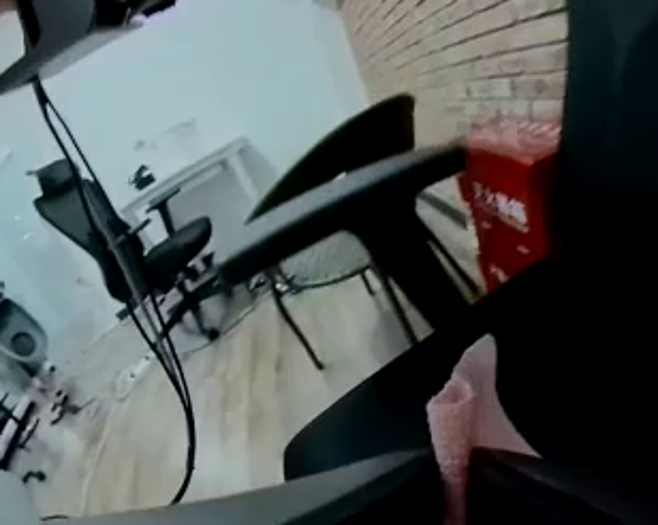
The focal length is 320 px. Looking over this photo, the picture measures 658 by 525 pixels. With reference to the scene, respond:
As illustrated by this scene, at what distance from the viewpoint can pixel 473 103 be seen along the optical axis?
3.088ft

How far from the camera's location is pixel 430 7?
92.7 cm

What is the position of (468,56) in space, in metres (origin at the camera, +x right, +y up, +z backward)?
(0.378, 0.649, -0.844)

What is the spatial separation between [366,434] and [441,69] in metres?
1.211

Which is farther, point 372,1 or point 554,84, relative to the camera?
point 372,1

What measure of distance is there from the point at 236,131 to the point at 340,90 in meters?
0.794

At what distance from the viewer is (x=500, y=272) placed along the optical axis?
0.791m

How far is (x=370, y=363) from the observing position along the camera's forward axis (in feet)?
3.439

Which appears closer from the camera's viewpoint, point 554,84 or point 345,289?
point 554,84

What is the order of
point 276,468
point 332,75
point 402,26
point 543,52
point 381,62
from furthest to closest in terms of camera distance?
point 332,75, point 381,62, point 402,26, point 276,468, point 543,52

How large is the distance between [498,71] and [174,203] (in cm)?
199.5

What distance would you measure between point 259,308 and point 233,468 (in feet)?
2.933

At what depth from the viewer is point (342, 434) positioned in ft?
0.986

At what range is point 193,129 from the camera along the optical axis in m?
2.280

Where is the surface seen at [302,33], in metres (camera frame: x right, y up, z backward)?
(-0.291, 1.602, -2.146)

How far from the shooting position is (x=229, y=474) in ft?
3.198

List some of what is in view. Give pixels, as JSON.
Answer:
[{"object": "cloth", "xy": [453, 442]}]

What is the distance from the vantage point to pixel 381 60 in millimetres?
1650
